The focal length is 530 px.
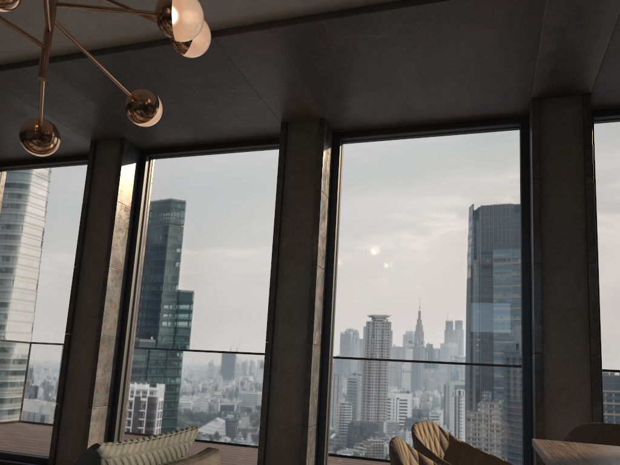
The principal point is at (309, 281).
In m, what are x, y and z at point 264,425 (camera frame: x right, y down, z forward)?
(-0.34, 1.08, 3.99)

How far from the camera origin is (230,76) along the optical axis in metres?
3.75

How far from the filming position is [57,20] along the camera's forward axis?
10.9 ft

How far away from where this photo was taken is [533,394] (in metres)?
3.56

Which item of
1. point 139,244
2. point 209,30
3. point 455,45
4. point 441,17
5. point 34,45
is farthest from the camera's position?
point 139,244

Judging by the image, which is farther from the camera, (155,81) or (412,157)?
(412,157)

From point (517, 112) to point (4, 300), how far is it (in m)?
5.05

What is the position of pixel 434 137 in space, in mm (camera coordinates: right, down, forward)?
(998, -1153, 4288)

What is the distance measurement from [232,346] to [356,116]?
84.0 inches

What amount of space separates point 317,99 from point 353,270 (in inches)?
52.7

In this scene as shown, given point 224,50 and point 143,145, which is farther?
point 143,145

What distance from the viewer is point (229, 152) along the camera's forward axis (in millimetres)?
4863

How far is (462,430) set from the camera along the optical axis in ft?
12.6

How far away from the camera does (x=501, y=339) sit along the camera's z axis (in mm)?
3868

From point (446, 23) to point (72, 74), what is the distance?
2.61 meters

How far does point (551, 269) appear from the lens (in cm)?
359

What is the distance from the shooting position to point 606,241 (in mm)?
3765

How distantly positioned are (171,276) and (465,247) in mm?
2563

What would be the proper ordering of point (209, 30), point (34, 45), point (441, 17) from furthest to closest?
point (34, 45)
point (441, 17)
point (209, 30)

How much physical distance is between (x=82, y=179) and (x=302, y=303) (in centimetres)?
280

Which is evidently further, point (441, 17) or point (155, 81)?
point (155, 81)

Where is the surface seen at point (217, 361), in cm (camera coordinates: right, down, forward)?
(-79, 68, 453)

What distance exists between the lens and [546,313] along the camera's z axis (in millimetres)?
3557
